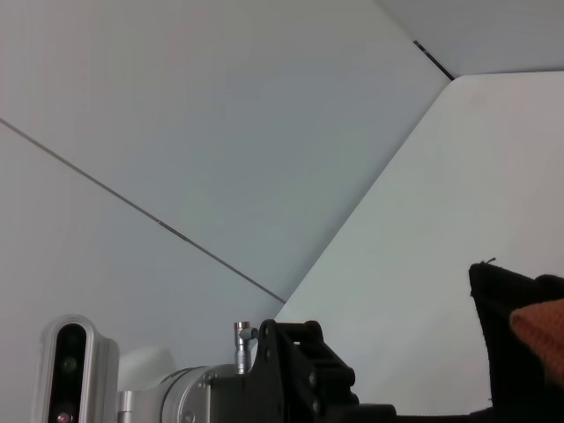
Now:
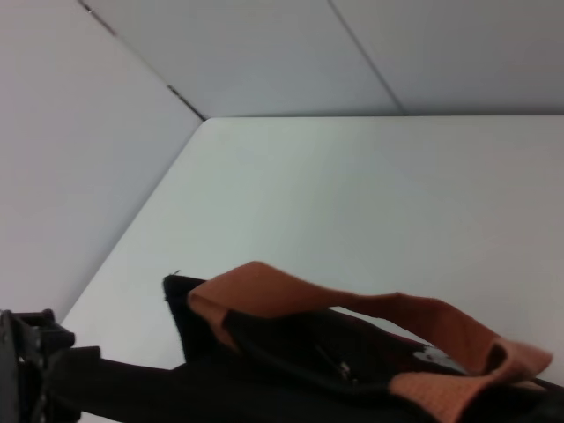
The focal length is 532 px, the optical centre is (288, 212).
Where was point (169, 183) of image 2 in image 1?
[408, 152]
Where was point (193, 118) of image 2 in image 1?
[439, 77]
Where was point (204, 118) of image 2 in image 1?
[452, 77]
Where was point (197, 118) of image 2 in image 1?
[445, 77]
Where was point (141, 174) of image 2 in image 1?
[377, 142]
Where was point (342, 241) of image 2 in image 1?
out of view
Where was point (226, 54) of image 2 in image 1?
out of view
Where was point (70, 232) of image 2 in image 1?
[304, 200]
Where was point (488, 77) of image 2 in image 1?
out of view
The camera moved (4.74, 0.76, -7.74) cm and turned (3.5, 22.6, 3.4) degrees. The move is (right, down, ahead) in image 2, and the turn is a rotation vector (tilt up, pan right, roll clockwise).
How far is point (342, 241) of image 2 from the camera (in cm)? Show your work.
Match in image 1: out of view, so can't triangulate
Depth ≈ 52.0 cm
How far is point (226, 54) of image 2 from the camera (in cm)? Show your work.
Match in image 1: out of view, so can't triangulate
Depth ≈ 65.7 cm
